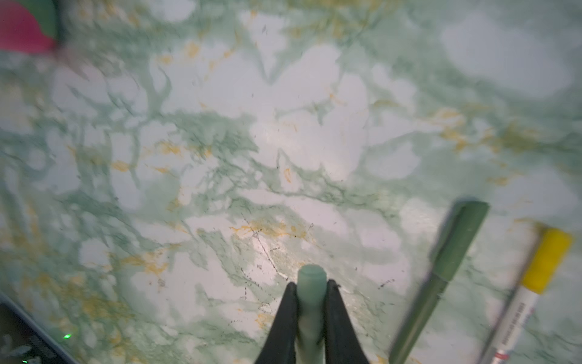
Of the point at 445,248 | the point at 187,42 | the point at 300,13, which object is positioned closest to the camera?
the point at 445,248

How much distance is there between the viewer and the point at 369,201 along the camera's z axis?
0.164 m

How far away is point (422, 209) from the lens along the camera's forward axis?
15.6 cm

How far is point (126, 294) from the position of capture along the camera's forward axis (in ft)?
0.751

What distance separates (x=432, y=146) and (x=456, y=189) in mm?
34

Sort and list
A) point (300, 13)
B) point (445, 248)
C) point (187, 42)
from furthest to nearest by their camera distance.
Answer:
point (187, 42)
point (300, 13)
point (445, 248)

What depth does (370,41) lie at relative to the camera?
0.519 ft

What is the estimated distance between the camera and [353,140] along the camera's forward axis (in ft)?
0.541

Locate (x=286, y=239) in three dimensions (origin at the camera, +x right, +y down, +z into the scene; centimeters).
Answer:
(-1.8, 5.3, 18.2)

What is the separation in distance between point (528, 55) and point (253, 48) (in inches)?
8.04

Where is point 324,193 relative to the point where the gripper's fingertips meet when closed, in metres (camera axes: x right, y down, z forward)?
(0.016, -0.037, 0.078)

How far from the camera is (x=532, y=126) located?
0.138 m

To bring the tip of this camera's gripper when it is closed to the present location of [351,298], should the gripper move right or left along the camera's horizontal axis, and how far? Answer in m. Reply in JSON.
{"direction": "right", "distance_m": 0.038}

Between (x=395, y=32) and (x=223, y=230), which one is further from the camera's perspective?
(x=223, y=230)

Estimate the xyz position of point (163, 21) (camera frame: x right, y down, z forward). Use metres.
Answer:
(-0.143, -0.143, 0.199)

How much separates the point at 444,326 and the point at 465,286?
0.113 feet

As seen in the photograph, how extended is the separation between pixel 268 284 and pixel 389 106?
178mm

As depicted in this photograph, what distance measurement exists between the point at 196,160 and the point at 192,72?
7.8 centimetres

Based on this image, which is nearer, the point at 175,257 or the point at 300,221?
the point at 300,221

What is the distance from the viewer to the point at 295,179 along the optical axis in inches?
6.99

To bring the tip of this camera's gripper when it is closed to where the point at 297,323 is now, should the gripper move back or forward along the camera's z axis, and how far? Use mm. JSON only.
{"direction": "back", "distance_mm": 28}

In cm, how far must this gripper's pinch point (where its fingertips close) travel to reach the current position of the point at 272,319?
12.5

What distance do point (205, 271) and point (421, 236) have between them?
0.658 feet

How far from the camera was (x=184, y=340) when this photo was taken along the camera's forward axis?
213 millimetres

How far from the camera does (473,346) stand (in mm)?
154

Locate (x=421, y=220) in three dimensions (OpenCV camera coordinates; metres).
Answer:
(0.087, 0.031, 0.157)
